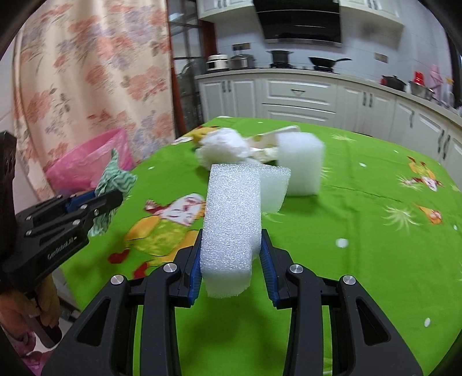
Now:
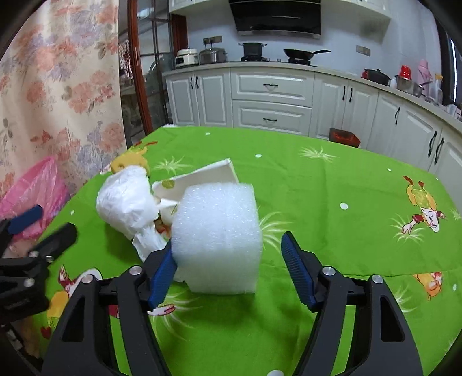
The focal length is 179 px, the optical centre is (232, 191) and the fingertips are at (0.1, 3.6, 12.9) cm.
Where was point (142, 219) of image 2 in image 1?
[245, 153]
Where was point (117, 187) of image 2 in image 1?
[222, 135]
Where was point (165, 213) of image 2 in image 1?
[255, 154]
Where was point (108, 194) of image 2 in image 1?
[218, 137]
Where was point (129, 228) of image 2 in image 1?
[235, 157]
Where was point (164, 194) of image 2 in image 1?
[253, 144]
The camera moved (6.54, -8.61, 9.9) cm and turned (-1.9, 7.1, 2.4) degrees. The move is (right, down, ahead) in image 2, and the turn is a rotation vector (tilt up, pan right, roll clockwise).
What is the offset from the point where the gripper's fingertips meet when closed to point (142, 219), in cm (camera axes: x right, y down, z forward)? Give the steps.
Match in image 1: (245, 153)
Lens distortion: too large to triangulate
Estimated depth ≈ 14.3 cm
Right of the camera ≈ -8.0 cm
Down from the camera ≈ 2.6 cm
From the fingertips = (right, down, depth) - fingertips = (-8.0, 2.6, 14.3) - (0.1, 3.6, 12.9) = (-8.1, -1.0, 1.4) cm
Would closing now pinch that exact spot? no
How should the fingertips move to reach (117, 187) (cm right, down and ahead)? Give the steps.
Match in image 1: (222, 135)
Lens distortion: too large to triangulate
Estimated depth ≈ 14.8 cm
Right of the camera ≈ -11.3 cm
Down from the camera ≈ -0.4 cm
From the fingertips = (right, down, depth) - fingertips = (-11.3, -0.4, 14.8) - (0.1, 3.6, 12.9) = (-11.4, -4.0, 1.9) cm
Would closing now pinch that exact spot? no
